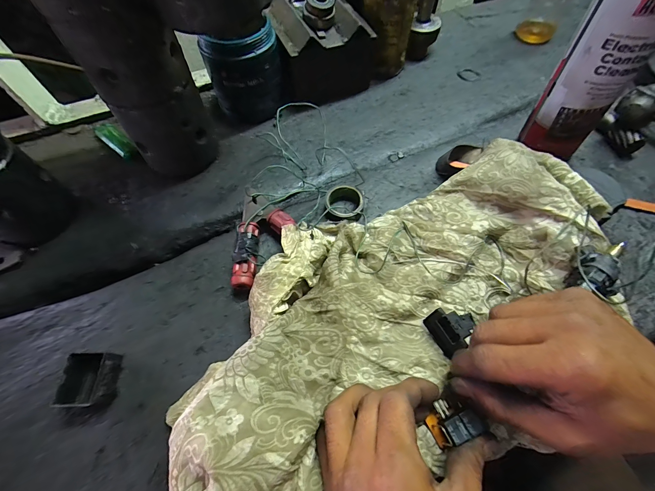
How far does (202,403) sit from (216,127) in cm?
34.8

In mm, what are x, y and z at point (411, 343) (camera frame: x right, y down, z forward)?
(75, 88, 260)

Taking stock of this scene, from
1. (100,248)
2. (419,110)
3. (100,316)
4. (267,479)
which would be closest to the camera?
(267,479)

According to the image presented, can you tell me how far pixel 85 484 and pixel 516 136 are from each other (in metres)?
0.563

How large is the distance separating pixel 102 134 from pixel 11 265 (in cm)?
18.9

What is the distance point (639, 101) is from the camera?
335mm

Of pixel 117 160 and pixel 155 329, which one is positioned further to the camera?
pixel 117 160

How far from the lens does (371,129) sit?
39.6cm

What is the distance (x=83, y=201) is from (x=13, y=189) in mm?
73

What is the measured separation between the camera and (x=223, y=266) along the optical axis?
0.306 metres

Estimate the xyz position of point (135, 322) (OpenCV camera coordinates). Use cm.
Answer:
(-18.5, 7.4, 27.9)

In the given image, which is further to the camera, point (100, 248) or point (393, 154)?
point (393, 154)

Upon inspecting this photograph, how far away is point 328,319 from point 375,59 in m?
0.376

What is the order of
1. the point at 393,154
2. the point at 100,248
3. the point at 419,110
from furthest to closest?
the point at 419,110
the point at 393,154
the point at 100,248

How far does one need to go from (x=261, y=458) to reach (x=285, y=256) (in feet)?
0.481

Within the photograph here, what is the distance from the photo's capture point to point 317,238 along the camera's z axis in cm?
27.7

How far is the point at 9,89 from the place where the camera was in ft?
1.105

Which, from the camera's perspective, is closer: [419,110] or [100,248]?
[100,248]

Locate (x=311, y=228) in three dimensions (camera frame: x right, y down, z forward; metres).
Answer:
(-0.015, -0.016, 0.282)

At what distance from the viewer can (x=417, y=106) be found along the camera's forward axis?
1.360ft

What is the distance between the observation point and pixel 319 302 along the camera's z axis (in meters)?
0.249

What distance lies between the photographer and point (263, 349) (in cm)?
21.6

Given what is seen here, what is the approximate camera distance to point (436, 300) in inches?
10.93
